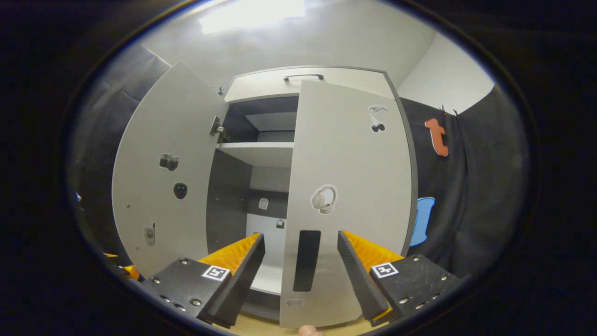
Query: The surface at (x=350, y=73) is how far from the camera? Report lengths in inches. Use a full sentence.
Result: The camera sees the surface at (x=350, y=73) at a depth of 14in.
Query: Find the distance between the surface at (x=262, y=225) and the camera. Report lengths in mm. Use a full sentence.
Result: The z-distance from the camera to the surface at (x=262, y=225) is 574mm.
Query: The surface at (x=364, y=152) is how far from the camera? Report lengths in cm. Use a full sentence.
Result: Along the camera's viewing axis, the surface at (x=364, y=152) is 25cm out.
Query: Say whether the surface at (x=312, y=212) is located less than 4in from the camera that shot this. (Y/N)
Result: N
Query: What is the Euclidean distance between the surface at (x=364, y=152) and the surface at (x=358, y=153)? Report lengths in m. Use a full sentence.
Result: The vector from the surface at (x=364, y=152) to the surface at (x=358, y=153) has a length of 0.01m.
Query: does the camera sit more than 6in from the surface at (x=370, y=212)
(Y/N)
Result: Y
